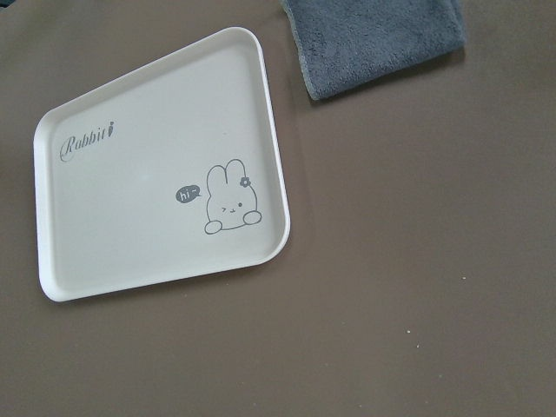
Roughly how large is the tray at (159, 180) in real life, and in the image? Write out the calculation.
Actual size ~ 22.4 cm
Opposite edges: (133, 71), (172, 279)
Apparent size = sqrt((172 - 133)**2 + (279 - 71)**2) = 212 px
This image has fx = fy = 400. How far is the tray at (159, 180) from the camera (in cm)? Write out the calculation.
Distance from the camera = focal length * actual size / apparent size = 400 * 22.4 / 212 = 42.3 cm
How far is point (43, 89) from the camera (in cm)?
50.3
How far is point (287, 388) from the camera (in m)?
0.325
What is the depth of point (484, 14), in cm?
29.4
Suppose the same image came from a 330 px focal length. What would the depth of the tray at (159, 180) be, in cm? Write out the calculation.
Distance from the camera = focal length * actual size / apparent size = 330 * 22.4 / 212 = 34.9 cm
